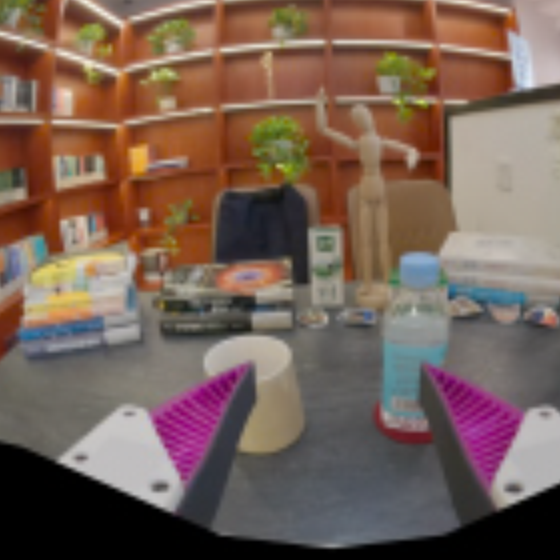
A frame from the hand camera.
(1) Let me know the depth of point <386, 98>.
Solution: Approximately 6.8 ft
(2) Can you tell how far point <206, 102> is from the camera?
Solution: Approximately 7.4 ft
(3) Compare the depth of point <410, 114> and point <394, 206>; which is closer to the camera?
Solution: Point <394, 206>
